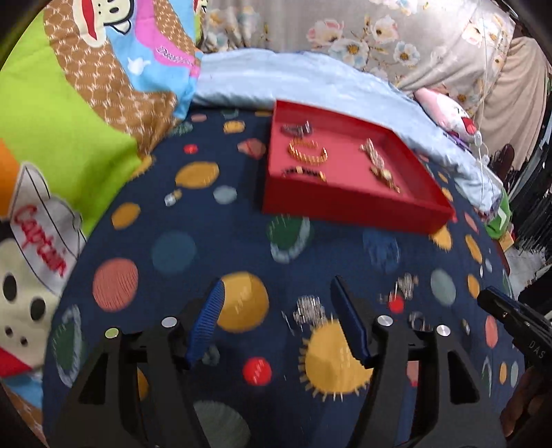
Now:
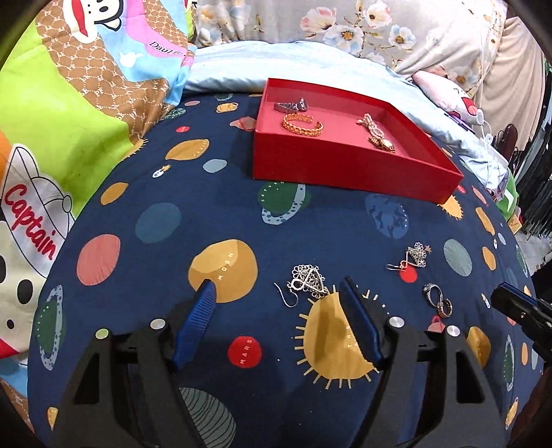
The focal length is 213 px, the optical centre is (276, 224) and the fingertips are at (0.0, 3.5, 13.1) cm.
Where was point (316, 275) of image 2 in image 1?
[317, 305]
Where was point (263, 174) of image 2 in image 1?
[271, 209]
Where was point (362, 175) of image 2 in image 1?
[362, 214]
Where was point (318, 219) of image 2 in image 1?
[320, 254]
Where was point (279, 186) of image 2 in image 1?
[286, 222]
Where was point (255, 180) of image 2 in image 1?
[263, 214]
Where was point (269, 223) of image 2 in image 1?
[277, 258]
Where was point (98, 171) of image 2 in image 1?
[107, 188]
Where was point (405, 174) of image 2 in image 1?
[402, 213]
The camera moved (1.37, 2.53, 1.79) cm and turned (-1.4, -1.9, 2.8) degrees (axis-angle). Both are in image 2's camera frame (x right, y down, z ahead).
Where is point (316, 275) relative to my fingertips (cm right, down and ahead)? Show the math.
Same point in image 1: (317, 305)
Lens distortion: too large to triangulate
Depth ≈ 14.0 cm
Right of the camera ≈ 2.7 cm
Down from the camera ≈ 3.5 cm
Offset = (right, down, depth) − fingertips = (2.7, 3.5, 14.0) − (0.0, 3.5, 13.1) = (2.7, 0.0, 0.9) cm
Would the fingertips close on that exact spot? maybe
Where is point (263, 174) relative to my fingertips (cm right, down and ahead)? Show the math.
Same point in image 1: (271, 209)
Lens distortion: small
Without the rotation = (271, 209) rotated by (1.4, 1.9, -2.8) degrees = (277, 204)
Shift in y = 204 − 174 = 30 px
Pixels from centre = 204 − 224 = -20 px
Depth = (focal length × move down − pixels from centre × move ahead) ÷ shift = (213 × 2.53 − (-20) × 1.79) ÷ 30 = (538.89 − (-35.8)) ÷ 30 = 574.69 ÷ 30 = 19.2 cm
Right of the camera = (x − centre x) × depth ÷ focal length = (263 − 276) × 19.2 ÷ 213 = -1.2 cm
Down from the camera = (y − centre y) × depth ÷ focal length = (174 − 224) × 19.2 ÷ 213 = -4.5 cm
Offset = (right, down, depth) − fingertips = (-1.2, -4.5, 19.2) − (0.0, 3.5, 13.1) = (-1.2, -8.0, 6.1) cm
Would the fingertips close on that exact spot? no
